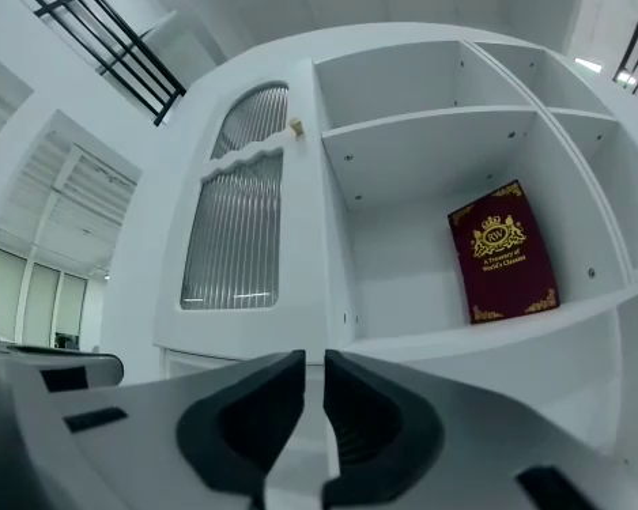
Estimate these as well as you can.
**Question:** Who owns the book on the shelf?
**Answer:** I can't tell from the photo who owns the book.

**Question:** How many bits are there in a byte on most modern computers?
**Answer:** Eight bits

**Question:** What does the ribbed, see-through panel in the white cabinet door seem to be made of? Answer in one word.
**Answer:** Glass

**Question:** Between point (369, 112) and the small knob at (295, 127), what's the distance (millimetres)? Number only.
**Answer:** 402

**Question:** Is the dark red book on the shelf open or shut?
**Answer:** The dark red book is shut.

